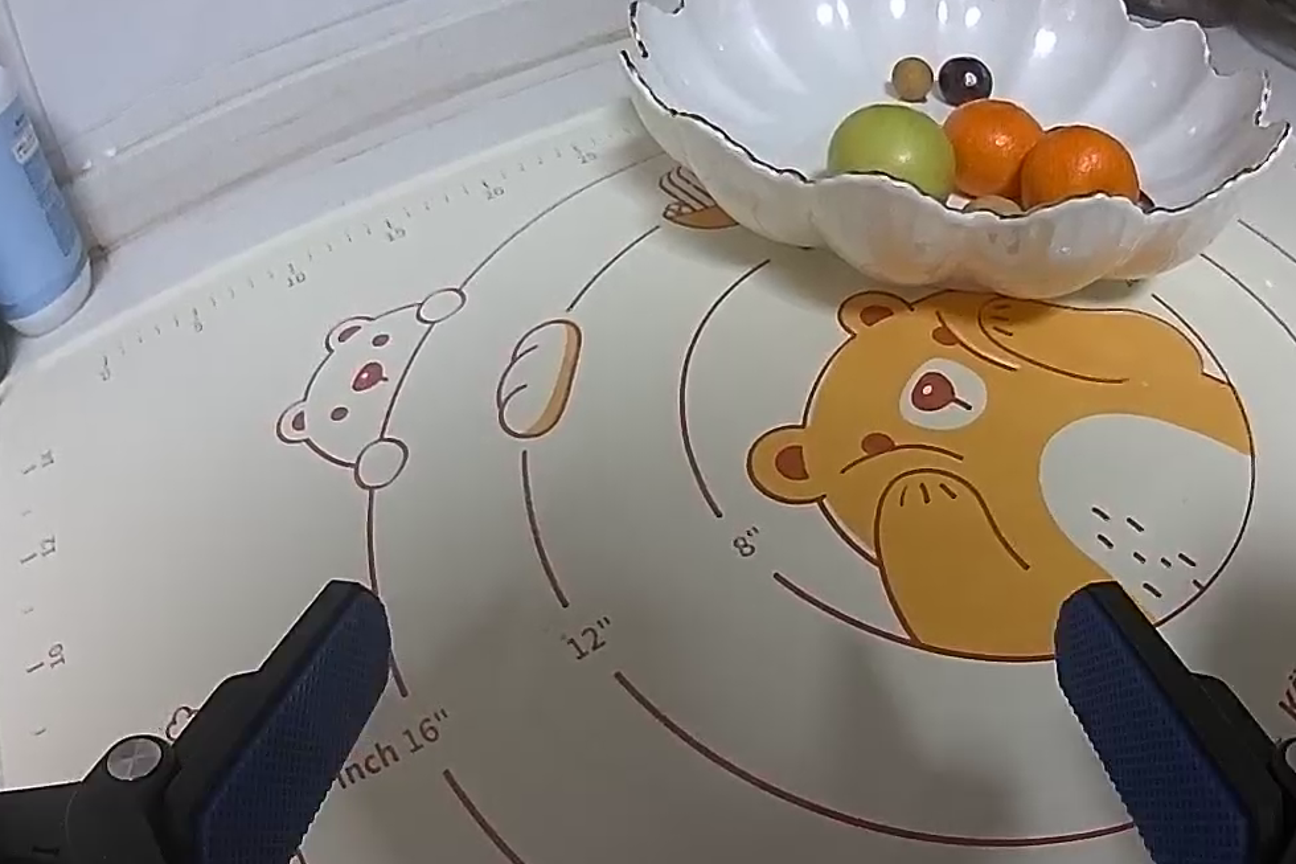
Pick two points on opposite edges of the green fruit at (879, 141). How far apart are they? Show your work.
Actual span: about 4.4 cm
Edges: (836, 130), (952, 160)
Apparent span = sqrt((952 - 836)^2 + (160 - 130)^2) = 120 px
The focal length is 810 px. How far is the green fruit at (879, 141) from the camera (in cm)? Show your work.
Depth = focal length * actual span / apparent span = 810 * 4.4 / 120 = 29.7 cm
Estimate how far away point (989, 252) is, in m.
0.23
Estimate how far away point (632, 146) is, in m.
0.39
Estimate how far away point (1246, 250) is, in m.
0.32
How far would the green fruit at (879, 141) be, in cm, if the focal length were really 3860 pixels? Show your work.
Depth = focal length * actual span / apparent span = 3860 * 4.4 / 120 = 141.5 cm
